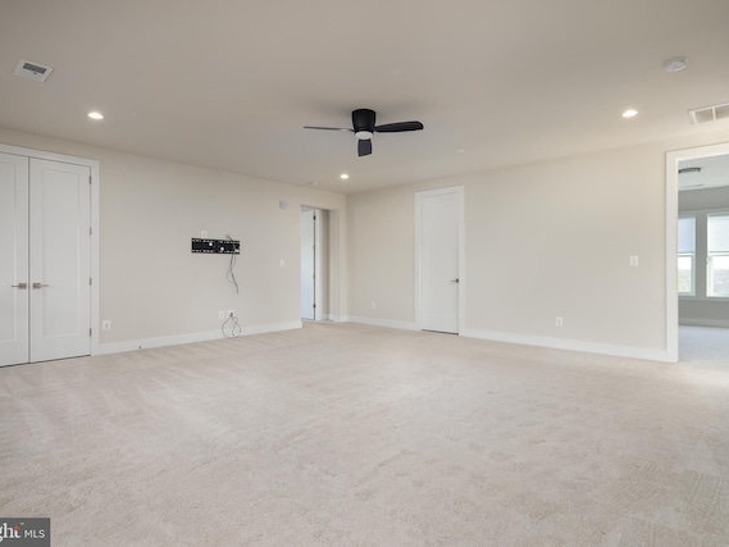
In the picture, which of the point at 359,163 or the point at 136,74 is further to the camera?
the point at 359,163

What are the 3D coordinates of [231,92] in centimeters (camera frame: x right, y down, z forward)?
(-117, -160, 357)

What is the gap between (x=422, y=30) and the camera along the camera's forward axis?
8.60ft

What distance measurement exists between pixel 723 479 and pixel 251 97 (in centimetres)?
428

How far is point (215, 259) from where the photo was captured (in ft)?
20.8

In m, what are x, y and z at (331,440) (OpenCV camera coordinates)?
(-0.21, 1.08, 2.61)

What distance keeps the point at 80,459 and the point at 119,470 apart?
34 cm

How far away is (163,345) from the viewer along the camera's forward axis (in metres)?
5.71

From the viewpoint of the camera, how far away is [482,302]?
249 inches

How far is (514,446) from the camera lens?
2505mm

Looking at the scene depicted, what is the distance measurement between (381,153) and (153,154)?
3.08 metres

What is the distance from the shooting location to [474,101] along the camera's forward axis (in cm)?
372

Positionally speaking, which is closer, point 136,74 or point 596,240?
point 136,74

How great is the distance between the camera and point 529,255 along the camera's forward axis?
5.85 m

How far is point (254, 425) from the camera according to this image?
285 centimetres

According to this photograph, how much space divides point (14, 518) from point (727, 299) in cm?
1049

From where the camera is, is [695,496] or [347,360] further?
[347,360]

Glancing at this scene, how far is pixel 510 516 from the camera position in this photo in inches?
70.8

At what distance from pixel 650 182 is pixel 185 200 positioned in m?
6.25

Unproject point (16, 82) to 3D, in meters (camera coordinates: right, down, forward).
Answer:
(-2.90, -1.59, 3.41)

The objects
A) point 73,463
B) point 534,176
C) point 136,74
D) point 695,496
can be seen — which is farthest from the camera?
point 534,176

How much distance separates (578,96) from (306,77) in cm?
242

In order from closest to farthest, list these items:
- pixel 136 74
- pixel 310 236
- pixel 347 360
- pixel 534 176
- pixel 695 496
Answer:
pixel 695 496 → pixel 136 74 → pixel 347 360 → pixel 534 176 → pixel 310 236
